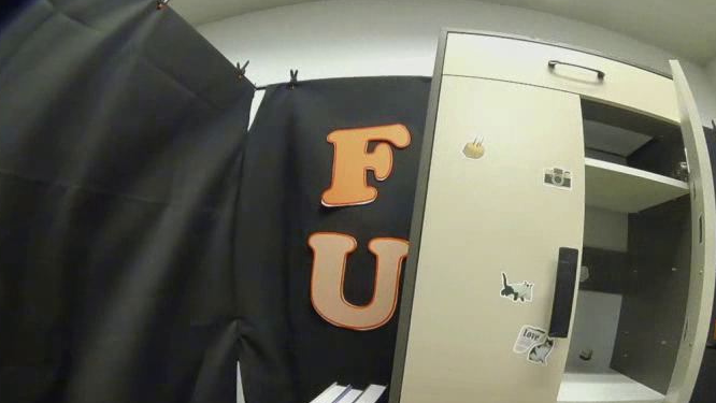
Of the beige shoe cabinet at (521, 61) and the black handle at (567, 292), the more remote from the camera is the beige shoe cabinet.
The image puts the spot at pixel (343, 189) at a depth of 1144 millimetres.
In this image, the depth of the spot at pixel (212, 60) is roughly 996 millimetres.
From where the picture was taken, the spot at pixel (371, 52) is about 1360 millimetres away.
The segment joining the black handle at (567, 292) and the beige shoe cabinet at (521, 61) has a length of 499 millimetres.
